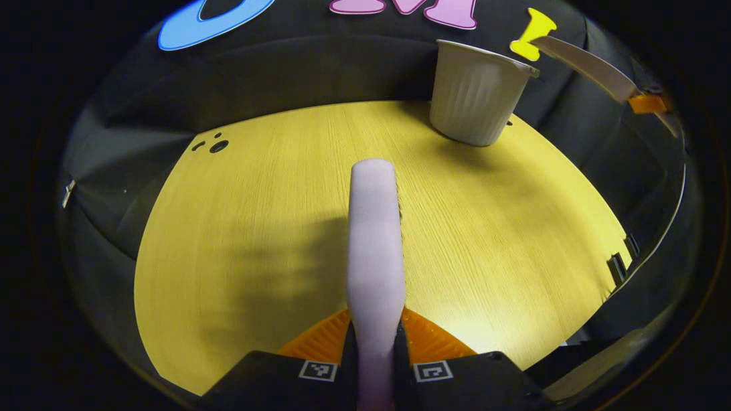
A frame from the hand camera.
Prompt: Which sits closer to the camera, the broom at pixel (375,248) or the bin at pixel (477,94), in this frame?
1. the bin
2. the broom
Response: 2

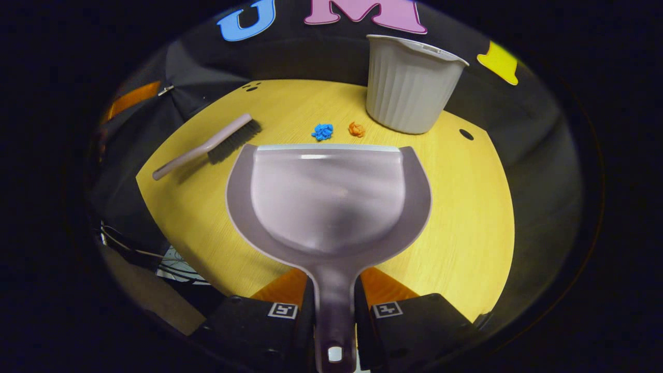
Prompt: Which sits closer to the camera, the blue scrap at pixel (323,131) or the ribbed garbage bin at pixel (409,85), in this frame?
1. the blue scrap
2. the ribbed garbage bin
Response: 2

